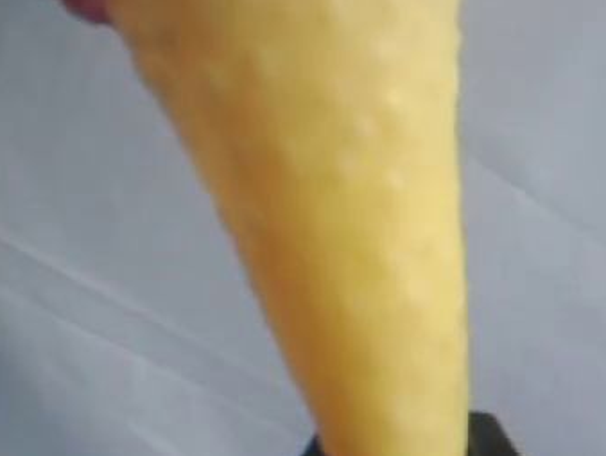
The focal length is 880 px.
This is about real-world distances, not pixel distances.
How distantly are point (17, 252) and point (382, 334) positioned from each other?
0.561m

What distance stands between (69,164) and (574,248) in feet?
1.050

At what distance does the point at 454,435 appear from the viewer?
9.3 centimetres

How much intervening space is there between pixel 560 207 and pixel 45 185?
12.91 inches

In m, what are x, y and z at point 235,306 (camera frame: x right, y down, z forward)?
(-0.042, 0.050, 0.571)

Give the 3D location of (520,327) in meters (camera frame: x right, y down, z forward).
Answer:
(0.126, 0.058, 0.500)

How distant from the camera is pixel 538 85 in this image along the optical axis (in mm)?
465

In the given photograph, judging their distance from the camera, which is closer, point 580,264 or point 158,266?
point 580,264

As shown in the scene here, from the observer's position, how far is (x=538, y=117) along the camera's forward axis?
0.468 metres

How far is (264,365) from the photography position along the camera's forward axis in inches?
22.65

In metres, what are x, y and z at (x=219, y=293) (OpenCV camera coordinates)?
(-0.053, 0.042, 0.573)

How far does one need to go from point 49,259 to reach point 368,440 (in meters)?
0.544

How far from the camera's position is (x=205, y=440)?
0.604m

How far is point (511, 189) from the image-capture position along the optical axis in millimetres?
483

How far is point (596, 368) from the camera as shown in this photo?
489 millimetres

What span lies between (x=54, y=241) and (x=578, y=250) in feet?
1.107

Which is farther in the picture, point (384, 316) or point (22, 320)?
point (22, 320)

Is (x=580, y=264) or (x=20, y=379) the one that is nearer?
(x=580, y=264)

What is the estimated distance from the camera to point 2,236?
24.21 inches

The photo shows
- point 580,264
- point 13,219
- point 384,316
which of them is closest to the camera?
point 384,316

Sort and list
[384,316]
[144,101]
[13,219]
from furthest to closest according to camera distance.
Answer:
[13,219], [144,101], [384,316]

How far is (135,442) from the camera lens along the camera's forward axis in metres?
0.623

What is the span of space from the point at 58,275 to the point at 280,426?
177 mm
